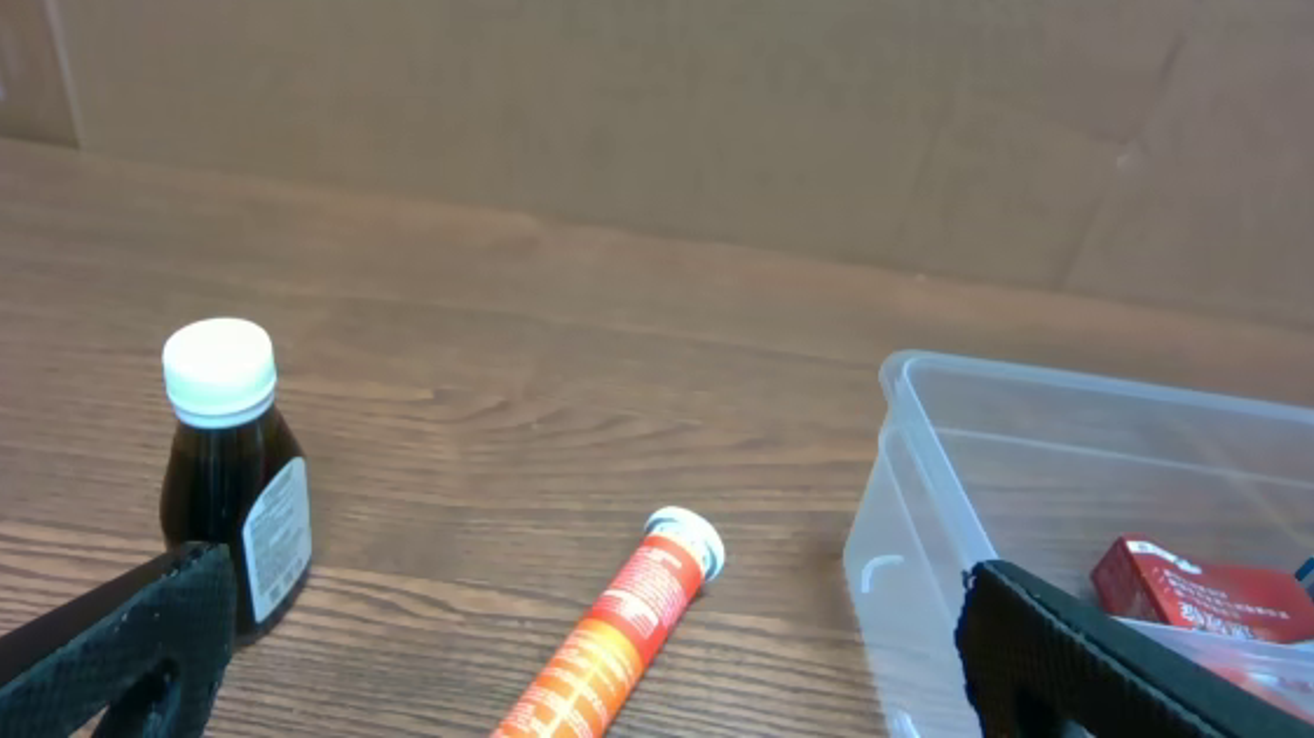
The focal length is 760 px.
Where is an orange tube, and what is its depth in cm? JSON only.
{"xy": [575, 699], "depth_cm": 22.8}
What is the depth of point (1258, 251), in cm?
60.0
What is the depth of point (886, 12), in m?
0.528
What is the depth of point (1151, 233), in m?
0.598
